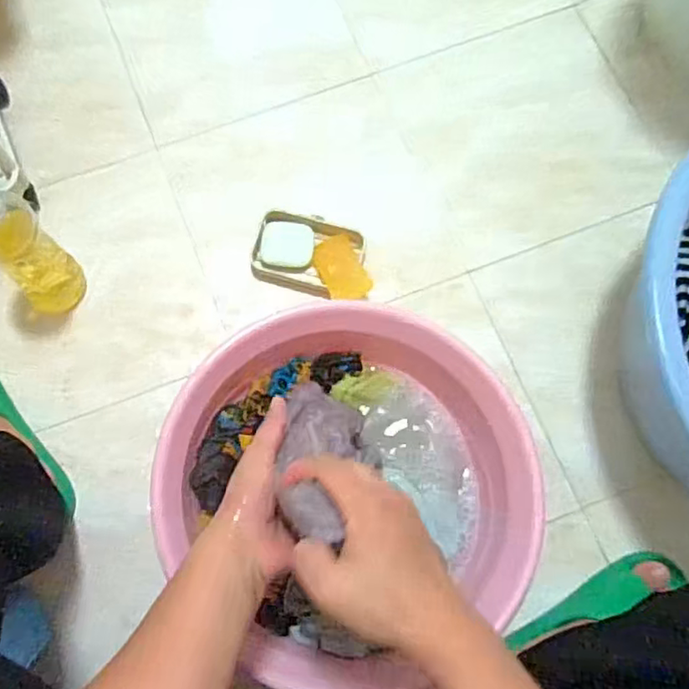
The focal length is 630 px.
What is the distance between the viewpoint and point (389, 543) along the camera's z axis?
0.369 m

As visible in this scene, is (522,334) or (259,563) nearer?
(259,563)

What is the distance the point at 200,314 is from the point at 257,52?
390 mm

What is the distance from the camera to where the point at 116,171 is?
0.791 meters

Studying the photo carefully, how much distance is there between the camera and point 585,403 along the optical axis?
0.760 m

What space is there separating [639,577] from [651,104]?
592 millimetres

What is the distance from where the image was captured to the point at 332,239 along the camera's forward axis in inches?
30.12

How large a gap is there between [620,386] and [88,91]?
753 mm

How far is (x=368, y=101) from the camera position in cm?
83.8

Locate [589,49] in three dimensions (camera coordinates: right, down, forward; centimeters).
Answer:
(31.9, -38.7, 88.6)

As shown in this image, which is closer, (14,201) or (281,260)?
(14,201)

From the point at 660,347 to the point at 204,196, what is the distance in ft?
1.750

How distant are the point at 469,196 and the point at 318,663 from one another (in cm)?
56.4

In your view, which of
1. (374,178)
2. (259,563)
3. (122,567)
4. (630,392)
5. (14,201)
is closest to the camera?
(259,563)

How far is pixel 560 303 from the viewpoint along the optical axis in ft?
2.576

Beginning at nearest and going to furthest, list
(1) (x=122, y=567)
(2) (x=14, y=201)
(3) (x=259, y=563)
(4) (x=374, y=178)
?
(3) (x=259, y=563) < (2) (x=14, y=201) < (1) (x=122, y=567) < (4) (x=374, y=178)

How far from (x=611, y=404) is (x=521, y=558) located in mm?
256

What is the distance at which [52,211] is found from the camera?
767 millimetres

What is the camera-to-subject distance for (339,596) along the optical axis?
0.356 metres

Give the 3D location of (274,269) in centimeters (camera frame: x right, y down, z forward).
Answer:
(-8.6, -9.0, 76.4)

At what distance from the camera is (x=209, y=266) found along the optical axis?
2.506 feet

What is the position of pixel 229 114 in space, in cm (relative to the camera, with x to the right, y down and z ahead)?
(-15.5, -30.5, 84.0)

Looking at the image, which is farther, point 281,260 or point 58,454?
point 281,260
